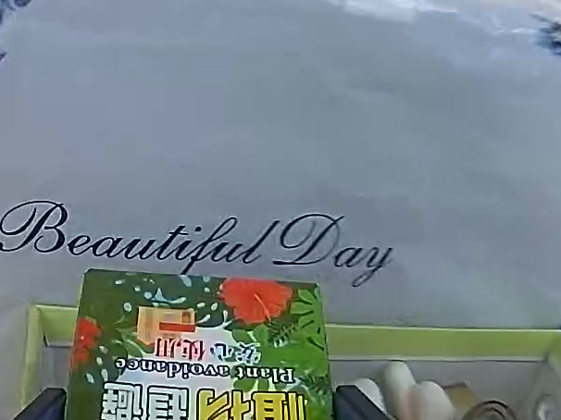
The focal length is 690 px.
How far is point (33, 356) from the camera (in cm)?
27.6
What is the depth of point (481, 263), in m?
0.316
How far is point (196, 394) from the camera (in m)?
0.142
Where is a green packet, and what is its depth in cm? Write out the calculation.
Position in the image: (197, 389)
Endpoints: (68, 395), (332, 411)
Size in pixels = sqrt((332 - 68)**2 + (411 - 395)**2) = 264 px
Actual size ~ 5.6 cm
Depth = focal length * actual size / size in pixels = 690 * 5.6 / 264 = 14.6 cm
